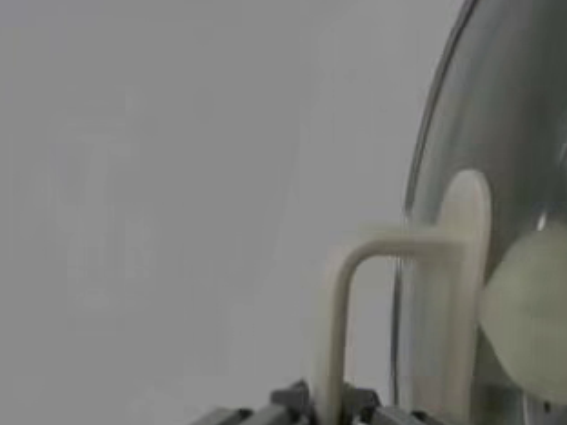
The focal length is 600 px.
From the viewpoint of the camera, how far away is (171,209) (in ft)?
1.544

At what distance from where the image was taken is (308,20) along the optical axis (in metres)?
0.456

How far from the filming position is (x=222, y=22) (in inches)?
17.79

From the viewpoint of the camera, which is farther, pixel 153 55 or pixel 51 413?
pixel 51 413

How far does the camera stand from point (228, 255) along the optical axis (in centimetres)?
48.0

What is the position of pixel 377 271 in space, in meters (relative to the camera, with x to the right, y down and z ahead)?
(0.078, 0.050, 0.497)

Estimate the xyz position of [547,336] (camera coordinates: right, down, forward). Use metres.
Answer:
(0.107, 0.050, 0.236)

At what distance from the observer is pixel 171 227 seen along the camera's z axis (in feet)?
1.552

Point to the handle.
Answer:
(333, 320)

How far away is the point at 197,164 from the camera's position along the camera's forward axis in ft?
1.531

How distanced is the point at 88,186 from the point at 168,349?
14.6 cm

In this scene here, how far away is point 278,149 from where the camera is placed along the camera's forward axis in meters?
0.469

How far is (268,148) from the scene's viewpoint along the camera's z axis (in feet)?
1.537

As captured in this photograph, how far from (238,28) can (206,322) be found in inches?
9.09

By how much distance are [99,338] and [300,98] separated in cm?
25.0

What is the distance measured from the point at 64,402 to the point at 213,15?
0.331m
